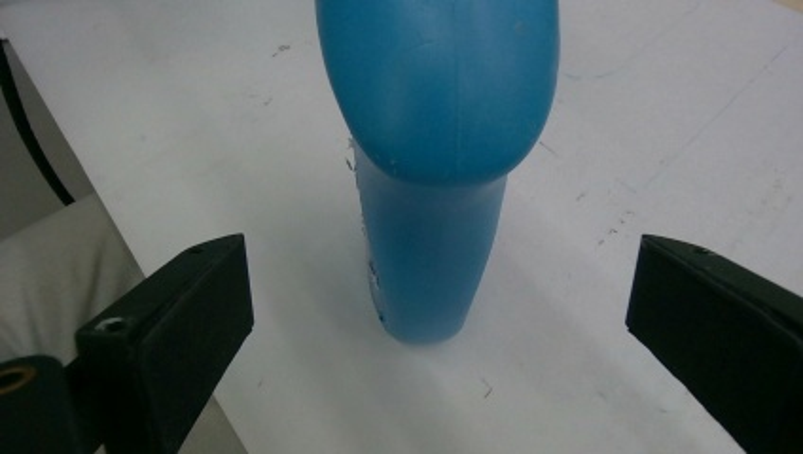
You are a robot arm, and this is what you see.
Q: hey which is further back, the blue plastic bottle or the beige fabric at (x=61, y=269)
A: I'd go with the beige fabric.
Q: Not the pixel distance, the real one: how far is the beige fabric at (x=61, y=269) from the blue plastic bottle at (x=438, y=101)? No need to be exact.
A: It's about 44 cm.
